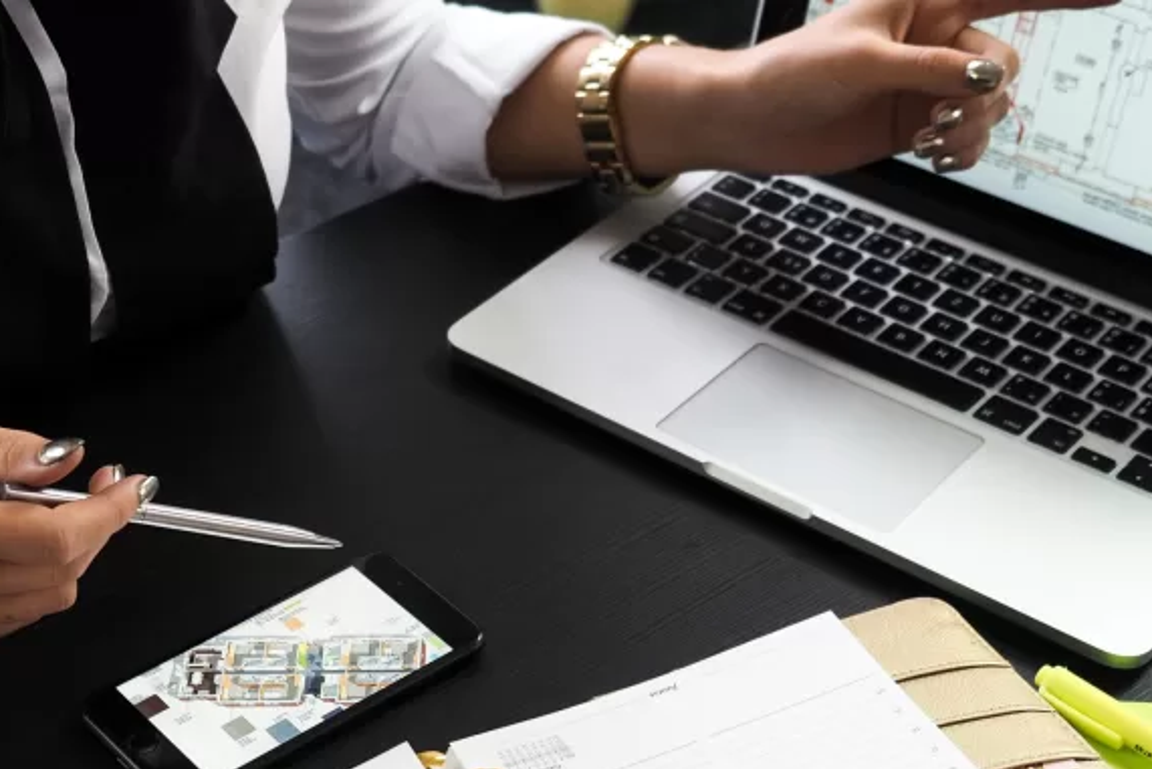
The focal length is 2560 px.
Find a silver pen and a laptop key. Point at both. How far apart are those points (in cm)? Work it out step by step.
Silver pen: at (180, 517), depth ~ 87.5 cm
Laptop key: at (880, 362), depth ~ 97.7 cm
Offset across the image ~ 26.6 cm
Depth offset = 97.7 - 87.5 = 10.2 cm
Distance = sqrt(offset across the image**2 + depth offset**2) = sqrt(26.6**2 + 10.2**2) = 28.5 cm
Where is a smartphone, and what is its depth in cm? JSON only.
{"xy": [281, 681], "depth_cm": 85.0}
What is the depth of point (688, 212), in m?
1.075
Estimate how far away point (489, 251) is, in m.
1.075
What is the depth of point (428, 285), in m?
1.054
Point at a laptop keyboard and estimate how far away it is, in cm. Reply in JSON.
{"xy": [973, 338], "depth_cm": 98.4}
